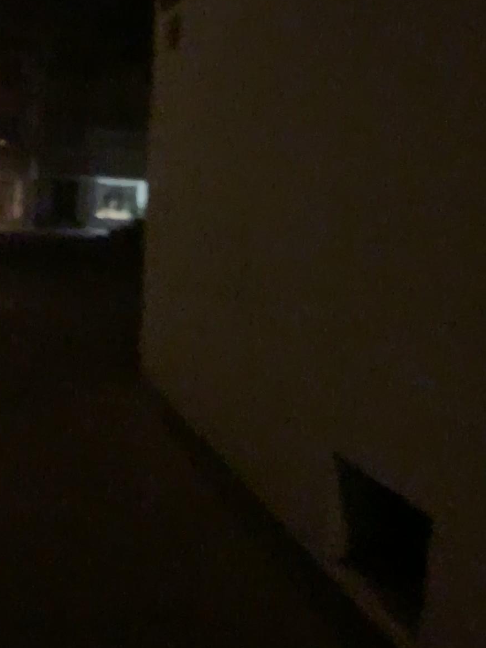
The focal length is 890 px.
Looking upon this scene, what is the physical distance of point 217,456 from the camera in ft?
14.3

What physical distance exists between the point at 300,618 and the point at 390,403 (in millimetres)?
859

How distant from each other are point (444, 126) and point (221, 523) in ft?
6.66

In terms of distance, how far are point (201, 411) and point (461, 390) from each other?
7.89 feet

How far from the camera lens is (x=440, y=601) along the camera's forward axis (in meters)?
2.38

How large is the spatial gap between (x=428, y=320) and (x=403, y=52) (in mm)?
800

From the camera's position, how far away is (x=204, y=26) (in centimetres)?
458

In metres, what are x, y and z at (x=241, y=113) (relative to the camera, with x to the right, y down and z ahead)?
(0.00, -0.93, 3.99)

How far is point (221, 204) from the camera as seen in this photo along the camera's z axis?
14.0 feet

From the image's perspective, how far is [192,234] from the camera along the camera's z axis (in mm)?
4792

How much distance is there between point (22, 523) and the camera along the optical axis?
3.66m

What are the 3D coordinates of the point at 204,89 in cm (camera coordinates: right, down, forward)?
(-19, -119, 455)

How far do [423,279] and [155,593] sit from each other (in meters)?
1.48

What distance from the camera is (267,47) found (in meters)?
3.72

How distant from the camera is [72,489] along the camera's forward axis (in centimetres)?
405

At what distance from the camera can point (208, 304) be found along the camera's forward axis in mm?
4451

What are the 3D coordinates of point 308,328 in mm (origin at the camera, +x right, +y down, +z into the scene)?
(237, 18, 3256)
